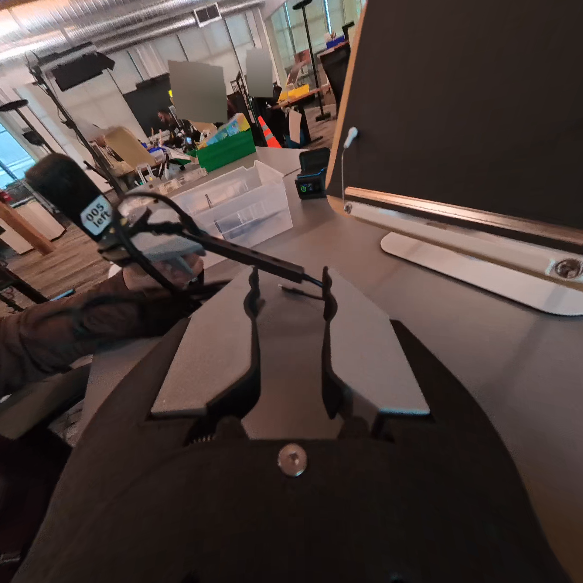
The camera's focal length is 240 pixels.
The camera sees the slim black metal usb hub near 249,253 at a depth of 221 millimetres.
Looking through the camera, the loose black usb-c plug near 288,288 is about 354 millimetres away.
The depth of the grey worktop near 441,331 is 240 millimetres.
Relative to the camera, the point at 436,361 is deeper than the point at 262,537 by 36 millimetres.
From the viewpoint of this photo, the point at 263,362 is 278 millimetres away.
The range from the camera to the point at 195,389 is 68 millimetres.
